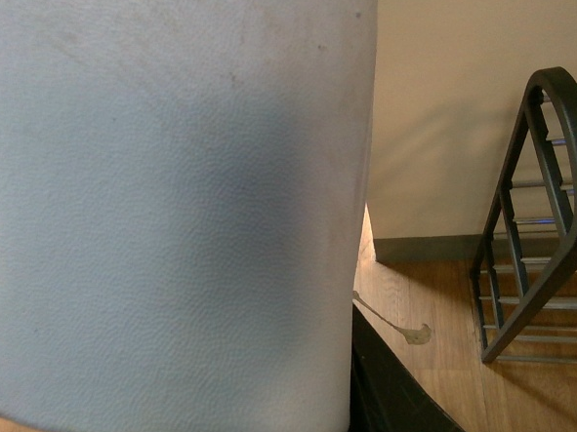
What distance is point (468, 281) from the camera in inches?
28.81

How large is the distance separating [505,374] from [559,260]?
43.4cm

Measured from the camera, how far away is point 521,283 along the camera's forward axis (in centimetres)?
43.6

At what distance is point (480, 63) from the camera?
385mm

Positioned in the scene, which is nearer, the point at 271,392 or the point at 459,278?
the point at 271,392

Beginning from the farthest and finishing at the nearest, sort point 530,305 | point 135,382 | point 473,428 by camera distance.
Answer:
point 473,428 → point 530,305 → point 135,382

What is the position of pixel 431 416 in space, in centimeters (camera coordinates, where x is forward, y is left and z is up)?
(6.1, -2.3, -3.2)

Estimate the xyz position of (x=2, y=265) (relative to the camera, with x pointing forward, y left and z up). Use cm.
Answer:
(6.0, 4.5, -0.8)

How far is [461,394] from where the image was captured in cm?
64.4

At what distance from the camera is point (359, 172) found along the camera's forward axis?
73 mm

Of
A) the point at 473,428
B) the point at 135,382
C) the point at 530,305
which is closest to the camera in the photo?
the point at 135,382

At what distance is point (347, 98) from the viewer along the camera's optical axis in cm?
6.7

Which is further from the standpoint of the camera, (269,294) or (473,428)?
(473,428)

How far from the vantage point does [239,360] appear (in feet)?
0.19

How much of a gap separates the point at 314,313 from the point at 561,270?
1.107 ft

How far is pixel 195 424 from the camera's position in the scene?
56mm

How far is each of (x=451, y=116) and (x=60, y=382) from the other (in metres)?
0.46

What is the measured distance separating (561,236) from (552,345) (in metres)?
0.46

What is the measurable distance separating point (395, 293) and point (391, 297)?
13mm

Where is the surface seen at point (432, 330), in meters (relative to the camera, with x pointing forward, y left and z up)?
(0.704, -0.261, -0.208)

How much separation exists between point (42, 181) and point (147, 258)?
2.0 centimetres

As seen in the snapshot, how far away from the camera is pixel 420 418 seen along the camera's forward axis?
61mm

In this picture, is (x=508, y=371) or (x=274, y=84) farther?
(x=508, y=371)
